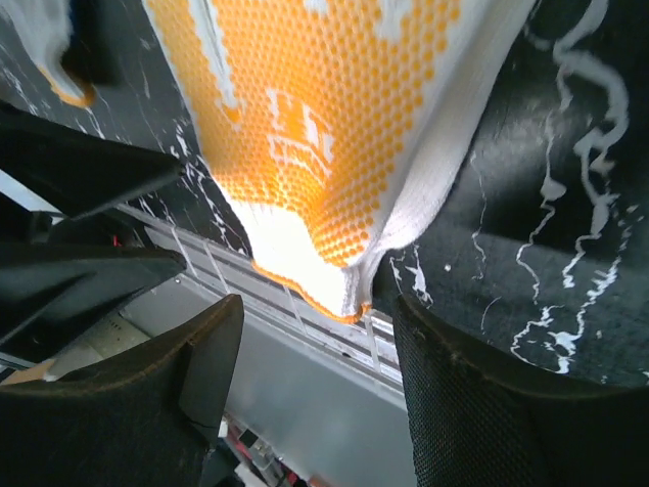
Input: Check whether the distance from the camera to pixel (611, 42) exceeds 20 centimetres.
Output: no
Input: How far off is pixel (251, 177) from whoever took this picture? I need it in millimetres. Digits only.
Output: 193
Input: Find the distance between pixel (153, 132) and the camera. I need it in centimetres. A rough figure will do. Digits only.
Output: 27
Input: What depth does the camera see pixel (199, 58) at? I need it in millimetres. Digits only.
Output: 171
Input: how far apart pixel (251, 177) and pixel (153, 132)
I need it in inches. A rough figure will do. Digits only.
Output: 5
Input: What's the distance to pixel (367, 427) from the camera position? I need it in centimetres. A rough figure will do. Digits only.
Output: 36
